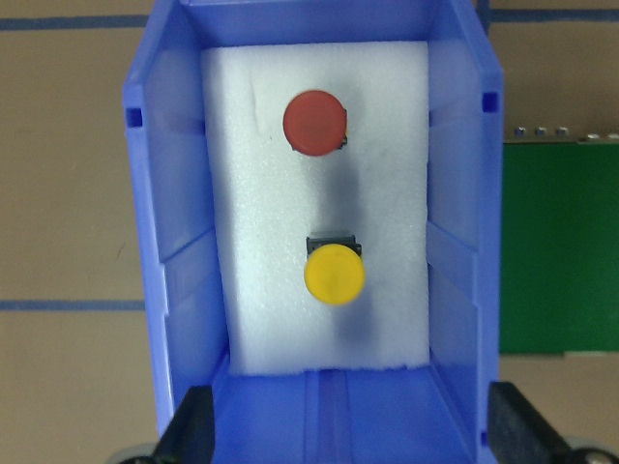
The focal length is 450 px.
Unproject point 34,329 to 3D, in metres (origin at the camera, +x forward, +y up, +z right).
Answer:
(0.409, -0.087, -0.254)

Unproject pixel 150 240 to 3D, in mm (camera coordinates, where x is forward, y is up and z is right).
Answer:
(256, -4, -92)

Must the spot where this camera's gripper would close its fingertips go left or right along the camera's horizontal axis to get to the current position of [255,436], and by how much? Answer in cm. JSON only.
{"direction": "left", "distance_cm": 5.0}

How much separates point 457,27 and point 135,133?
7.67 inches

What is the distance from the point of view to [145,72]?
0.25 m

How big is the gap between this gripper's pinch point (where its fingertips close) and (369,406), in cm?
18.4

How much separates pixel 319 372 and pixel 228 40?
0.27 meters

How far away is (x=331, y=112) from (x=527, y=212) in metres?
0.16

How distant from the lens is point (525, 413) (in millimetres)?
122

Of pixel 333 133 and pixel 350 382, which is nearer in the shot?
pixel 333 133

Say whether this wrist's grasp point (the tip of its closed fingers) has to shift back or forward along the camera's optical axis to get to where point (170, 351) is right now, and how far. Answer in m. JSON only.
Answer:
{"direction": "forward", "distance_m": 0.110}

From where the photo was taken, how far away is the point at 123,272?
398 mm

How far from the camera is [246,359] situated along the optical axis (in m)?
0.37

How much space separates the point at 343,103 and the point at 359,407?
224 mm

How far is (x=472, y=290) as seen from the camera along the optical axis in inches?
10.05

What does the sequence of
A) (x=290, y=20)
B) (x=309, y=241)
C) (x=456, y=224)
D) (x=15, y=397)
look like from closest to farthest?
(x=456, y=224) < (x=290, y=20) < (x=309, y=241) < (x=15, y=397)

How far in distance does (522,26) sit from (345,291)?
260 mm

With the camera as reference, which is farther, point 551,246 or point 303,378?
point 303,378

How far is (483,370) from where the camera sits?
261mm

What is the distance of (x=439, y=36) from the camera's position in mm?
298

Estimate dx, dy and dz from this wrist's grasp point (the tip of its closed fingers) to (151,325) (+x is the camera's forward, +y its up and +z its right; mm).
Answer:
(102, 4, -106)

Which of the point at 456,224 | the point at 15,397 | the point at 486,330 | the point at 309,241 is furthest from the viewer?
the point at 15,397

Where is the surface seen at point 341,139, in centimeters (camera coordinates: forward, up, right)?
(26.5, 5.6, 1.8)

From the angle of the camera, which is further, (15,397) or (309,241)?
(15,397)

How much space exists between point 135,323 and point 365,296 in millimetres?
209

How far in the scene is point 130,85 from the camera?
0.785 feet

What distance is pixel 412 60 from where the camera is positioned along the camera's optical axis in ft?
1.08
